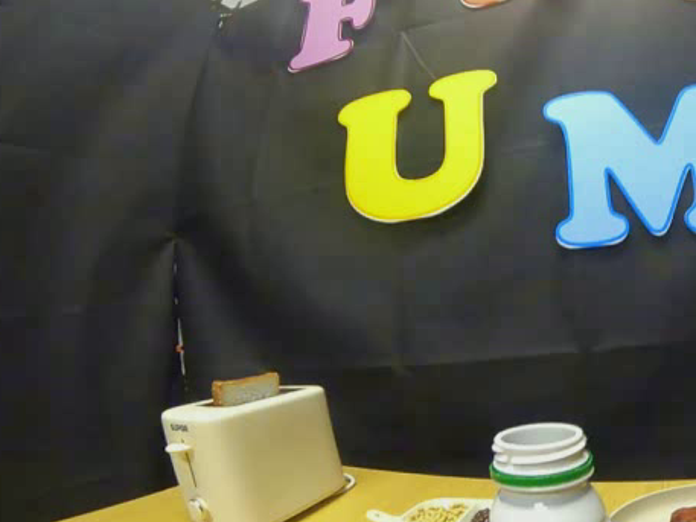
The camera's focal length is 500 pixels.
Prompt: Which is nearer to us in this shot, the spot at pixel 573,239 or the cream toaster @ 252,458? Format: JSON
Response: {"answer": "cream toaster @ 252,458"}

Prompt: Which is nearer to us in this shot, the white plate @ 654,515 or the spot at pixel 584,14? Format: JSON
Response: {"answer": "white plate @ 654,515"}

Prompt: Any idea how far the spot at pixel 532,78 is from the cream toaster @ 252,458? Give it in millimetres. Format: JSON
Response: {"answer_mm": 836}

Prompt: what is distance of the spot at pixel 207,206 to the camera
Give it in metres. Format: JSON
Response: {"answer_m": 1.350}

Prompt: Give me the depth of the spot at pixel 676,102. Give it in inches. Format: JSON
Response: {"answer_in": 26.3}

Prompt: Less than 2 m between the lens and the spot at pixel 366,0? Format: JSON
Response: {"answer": true}

